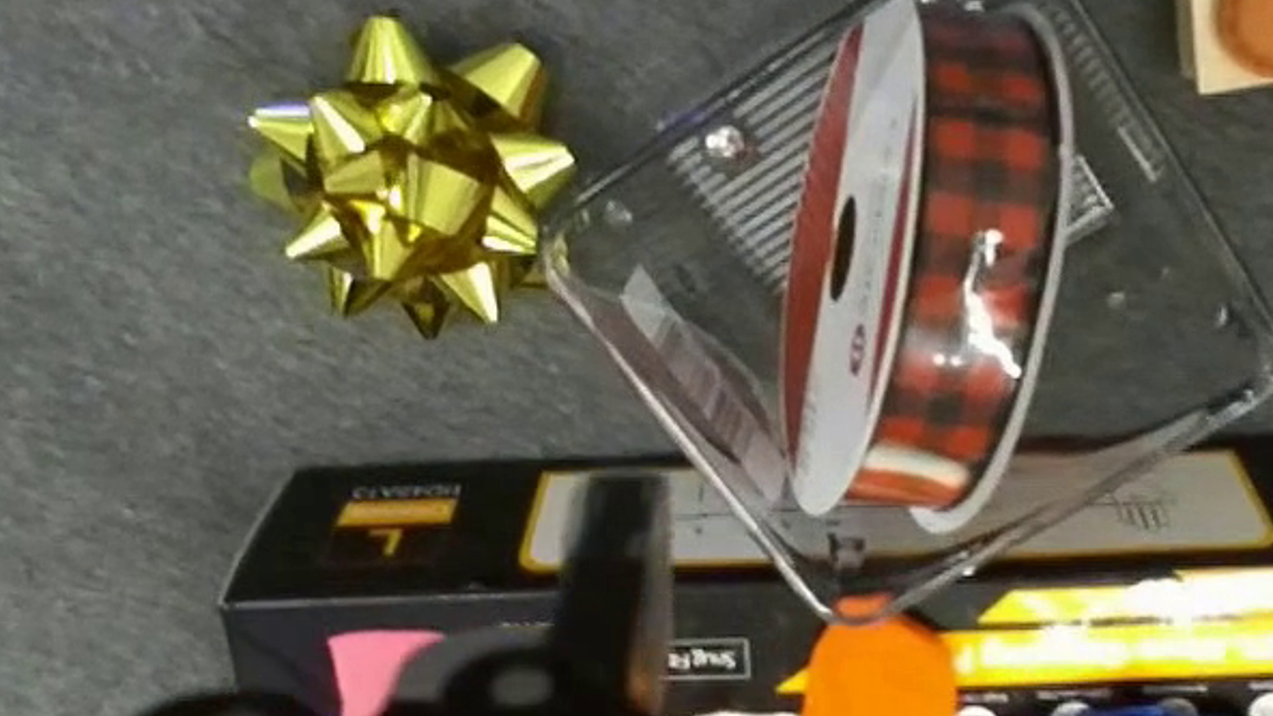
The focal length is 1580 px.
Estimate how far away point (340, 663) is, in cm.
32.9
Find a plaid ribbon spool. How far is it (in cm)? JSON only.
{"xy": [912, 299], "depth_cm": 24.9}
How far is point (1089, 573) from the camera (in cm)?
32.5
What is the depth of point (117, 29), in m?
0.330
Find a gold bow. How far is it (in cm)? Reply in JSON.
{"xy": [416, 170], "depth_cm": 31.9}
